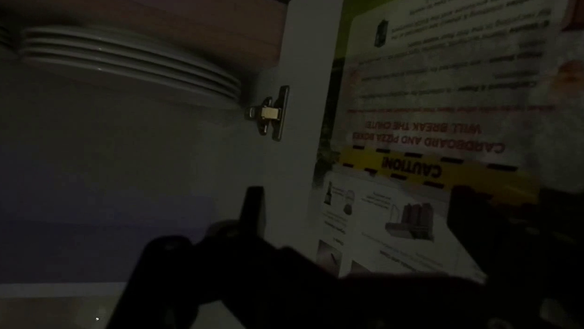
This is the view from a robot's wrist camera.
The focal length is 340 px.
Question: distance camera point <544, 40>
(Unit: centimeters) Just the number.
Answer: 15.3

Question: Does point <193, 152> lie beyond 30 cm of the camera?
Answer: Yes.

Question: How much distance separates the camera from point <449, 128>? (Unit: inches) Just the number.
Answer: 7.6

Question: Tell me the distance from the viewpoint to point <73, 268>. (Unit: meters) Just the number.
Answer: 0.424

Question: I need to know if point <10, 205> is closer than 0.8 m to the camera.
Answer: Yes.

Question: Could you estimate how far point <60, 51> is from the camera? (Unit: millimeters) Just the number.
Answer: 344

